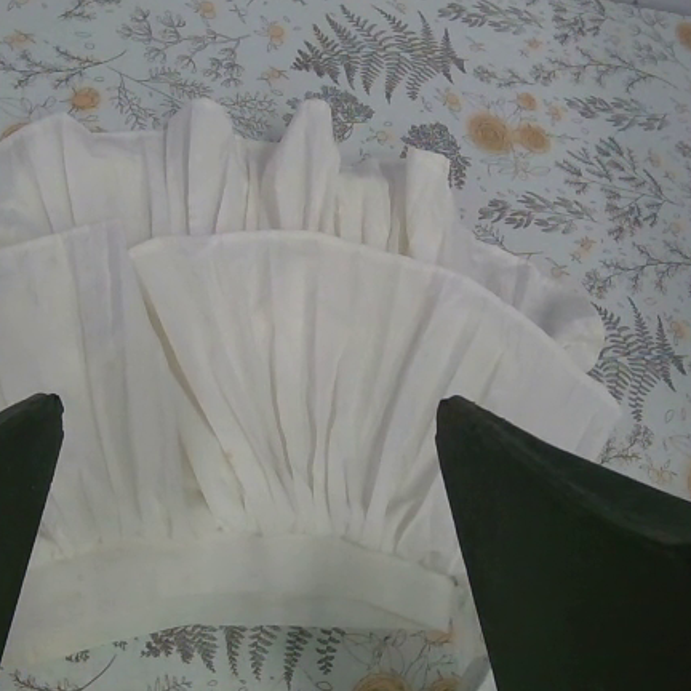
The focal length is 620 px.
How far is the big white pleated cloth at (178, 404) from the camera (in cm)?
34.3
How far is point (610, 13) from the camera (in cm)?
59.7
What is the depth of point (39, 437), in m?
0.14
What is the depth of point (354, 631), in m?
0.35
